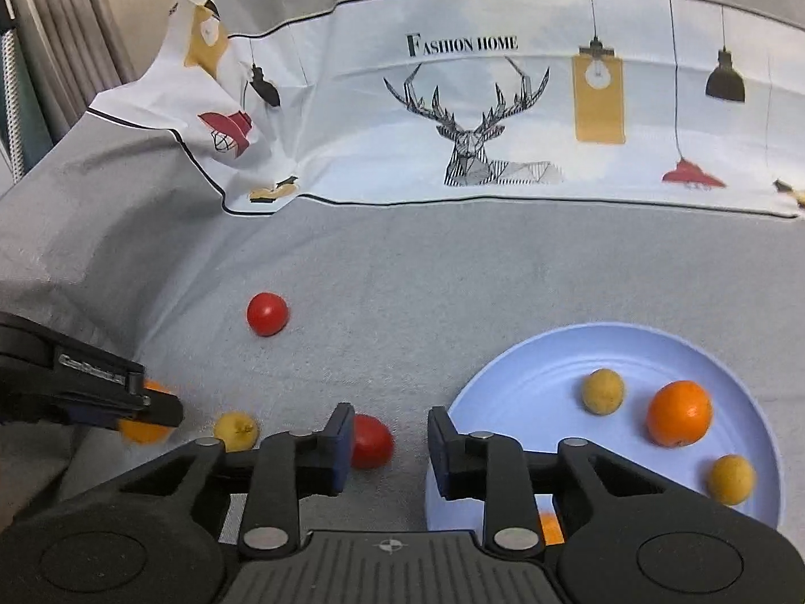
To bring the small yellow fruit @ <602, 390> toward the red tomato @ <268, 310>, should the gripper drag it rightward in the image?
no
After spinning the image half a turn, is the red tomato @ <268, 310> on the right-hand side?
yes
